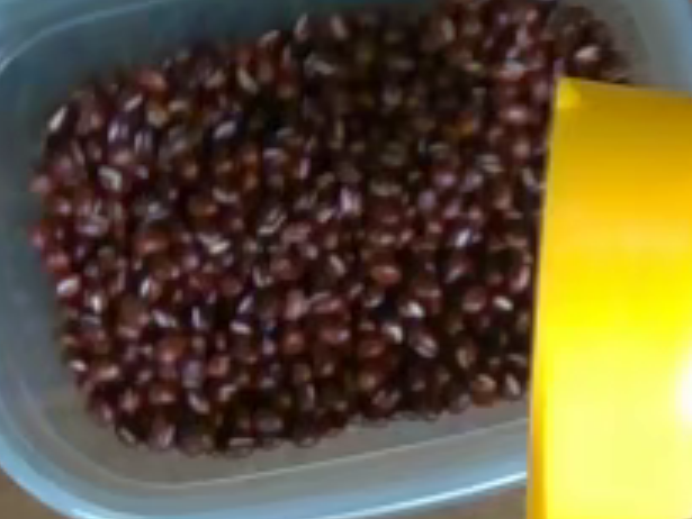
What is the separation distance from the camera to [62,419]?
0.832 ft

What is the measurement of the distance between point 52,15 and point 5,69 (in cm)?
1.5

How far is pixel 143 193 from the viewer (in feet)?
0.860

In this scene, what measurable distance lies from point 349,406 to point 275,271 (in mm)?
35

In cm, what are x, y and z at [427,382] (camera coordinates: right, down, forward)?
(1.9, 2.8, 25.0)

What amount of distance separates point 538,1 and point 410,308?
7.4 centimetres

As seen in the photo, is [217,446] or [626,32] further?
[217,446]

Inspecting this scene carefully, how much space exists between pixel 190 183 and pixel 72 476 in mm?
71

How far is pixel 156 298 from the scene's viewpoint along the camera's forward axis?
26.0 cm

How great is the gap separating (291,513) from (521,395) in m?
0.058

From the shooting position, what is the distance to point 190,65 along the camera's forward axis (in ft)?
0.854

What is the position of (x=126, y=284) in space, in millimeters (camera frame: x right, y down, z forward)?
(-47, 6, 260)

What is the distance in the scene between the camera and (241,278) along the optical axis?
10.39 inches

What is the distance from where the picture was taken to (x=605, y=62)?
24.4 cm

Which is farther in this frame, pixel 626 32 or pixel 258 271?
pixel 258 271

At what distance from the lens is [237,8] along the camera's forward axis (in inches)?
9.76

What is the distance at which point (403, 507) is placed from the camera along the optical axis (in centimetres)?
22.7

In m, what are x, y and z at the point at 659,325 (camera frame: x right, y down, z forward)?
(0.033, 0.007, 0.114)

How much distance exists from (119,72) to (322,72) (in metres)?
0.044

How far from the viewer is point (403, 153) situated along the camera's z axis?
0.256 meters
